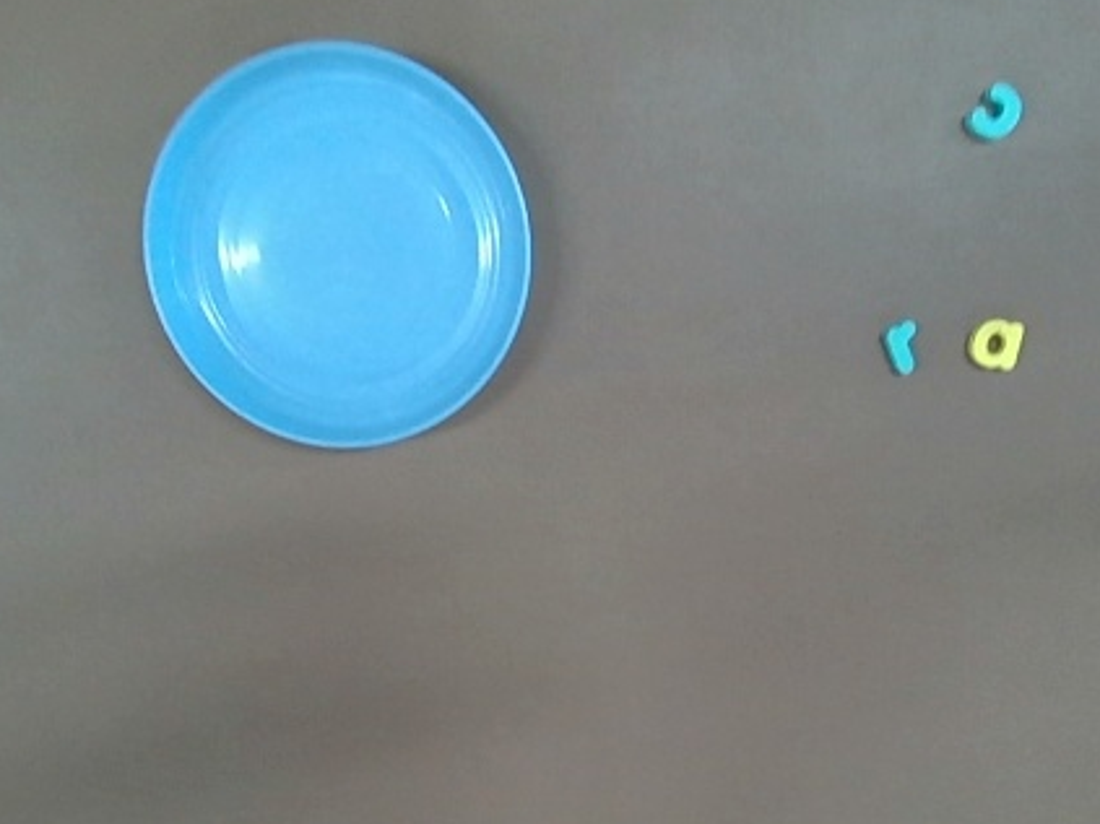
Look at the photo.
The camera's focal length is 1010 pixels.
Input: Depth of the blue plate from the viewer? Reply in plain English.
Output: I'd say 52cm.
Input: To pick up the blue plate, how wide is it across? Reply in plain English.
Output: 20cm wide.
